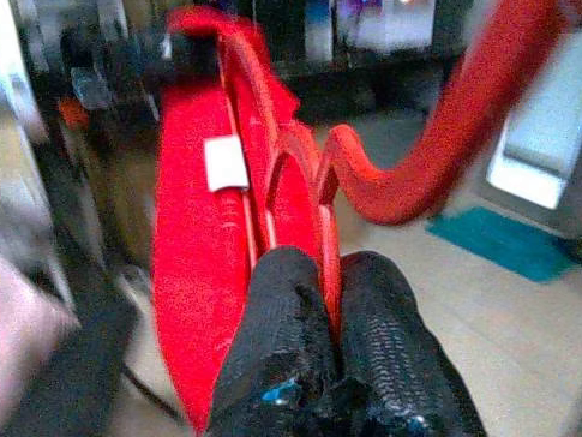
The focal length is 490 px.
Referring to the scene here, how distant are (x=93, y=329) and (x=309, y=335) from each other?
914mm

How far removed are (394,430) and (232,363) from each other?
0.90 inches

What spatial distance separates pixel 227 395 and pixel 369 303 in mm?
24

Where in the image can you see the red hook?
(471,124)

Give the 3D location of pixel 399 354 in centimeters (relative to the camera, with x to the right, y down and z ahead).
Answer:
(1.4, 1.8, 6.3)

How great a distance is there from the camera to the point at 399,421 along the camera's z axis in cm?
5.6

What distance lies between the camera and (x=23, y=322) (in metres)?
0.791

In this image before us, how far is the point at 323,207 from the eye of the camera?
0.087 metres

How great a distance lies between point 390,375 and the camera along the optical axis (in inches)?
2.38

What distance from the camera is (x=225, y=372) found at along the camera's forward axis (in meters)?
0.066

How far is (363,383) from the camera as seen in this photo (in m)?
0.061

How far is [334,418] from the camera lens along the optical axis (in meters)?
0.059

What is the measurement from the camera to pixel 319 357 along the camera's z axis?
64 millimetres

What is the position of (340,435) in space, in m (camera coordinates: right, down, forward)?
(0.006, 0.027, 0.060)
